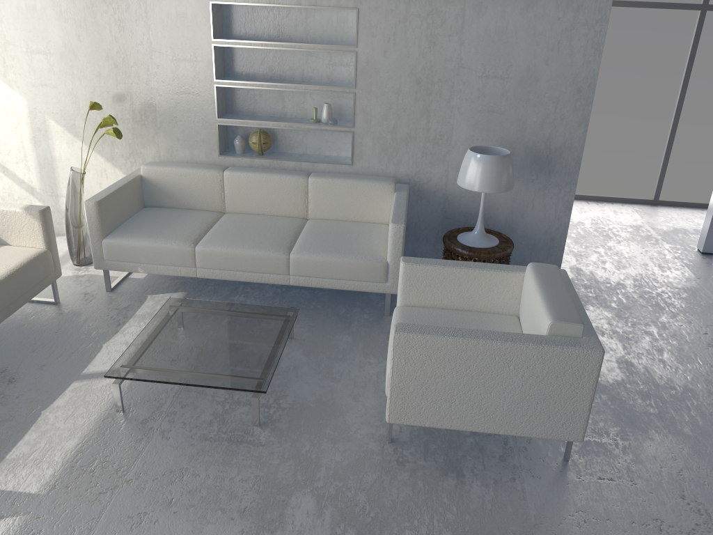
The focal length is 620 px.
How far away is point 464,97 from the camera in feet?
12.9

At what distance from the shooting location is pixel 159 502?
2.33 meters

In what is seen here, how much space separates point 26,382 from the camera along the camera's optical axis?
298cm

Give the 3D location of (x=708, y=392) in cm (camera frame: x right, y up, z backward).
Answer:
(178, -63, -312)

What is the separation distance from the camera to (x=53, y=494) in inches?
92.1

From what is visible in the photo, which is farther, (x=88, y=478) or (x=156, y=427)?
(x=156, y=427)

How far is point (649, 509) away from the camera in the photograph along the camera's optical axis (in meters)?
2.39

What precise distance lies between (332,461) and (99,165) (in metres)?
2.95

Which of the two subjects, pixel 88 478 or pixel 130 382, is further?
pixel 130 382

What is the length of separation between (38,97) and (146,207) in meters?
1.05

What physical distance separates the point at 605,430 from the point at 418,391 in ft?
3.23

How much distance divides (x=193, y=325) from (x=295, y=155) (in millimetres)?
1672

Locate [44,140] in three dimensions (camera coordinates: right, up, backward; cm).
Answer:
(-220, 90, -436)

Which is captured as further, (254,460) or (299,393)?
(299,393)

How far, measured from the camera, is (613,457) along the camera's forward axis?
2.65 meters

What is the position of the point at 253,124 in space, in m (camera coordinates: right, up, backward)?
(-0.69, 0.96, -4.15)

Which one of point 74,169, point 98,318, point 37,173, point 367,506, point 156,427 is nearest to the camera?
point 367,506

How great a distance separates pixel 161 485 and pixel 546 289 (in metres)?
1.75

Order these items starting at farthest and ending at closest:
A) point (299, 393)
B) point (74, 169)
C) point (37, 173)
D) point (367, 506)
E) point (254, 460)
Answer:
point (37, 173), point (74, 169), point (299, 393), point (254, 460), point (367, 506)

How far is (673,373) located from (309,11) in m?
3.07

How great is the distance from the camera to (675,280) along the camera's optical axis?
171 inches

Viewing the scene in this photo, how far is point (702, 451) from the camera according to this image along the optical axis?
2706 millimetres

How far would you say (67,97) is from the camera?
4.21 m
